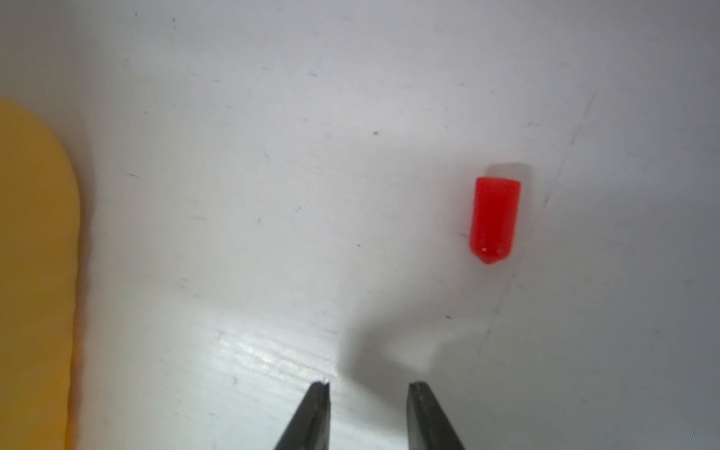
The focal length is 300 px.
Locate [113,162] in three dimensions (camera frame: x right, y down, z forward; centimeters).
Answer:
(-9.5, -2.2, 11.8)

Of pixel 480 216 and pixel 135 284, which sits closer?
pixel 480 216

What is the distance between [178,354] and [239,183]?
6.7 cm

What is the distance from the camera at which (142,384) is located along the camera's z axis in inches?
4.82

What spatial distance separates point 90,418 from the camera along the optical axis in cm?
12.8

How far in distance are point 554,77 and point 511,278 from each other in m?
0.057

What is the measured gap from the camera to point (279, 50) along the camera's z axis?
10.4cm

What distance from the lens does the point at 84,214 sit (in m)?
0.122

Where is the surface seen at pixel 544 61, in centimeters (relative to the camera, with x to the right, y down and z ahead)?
(5.5, -4.5, 9.0)

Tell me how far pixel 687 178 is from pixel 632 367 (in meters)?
0.054

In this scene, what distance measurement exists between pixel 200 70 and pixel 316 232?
0.068 meters

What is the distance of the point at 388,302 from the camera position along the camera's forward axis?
104mm

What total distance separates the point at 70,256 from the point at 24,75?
0.073 metres

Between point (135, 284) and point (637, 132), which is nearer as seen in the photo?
point (637, 132)

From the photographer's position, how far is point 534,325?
0.096 m

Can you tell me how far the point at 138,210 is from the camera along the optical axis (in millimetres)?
117

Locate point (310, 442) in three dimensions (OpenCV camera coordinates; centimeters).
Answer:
(-1.2, 4.8, 7.2)

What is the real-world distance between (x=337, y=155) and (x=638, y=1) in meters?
0.095

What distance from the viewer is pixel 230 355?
0.115 metres

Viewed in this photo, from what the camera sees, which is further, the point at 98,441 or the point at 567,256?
the point at 98,441

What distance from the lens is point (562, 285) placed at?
3.67 inches
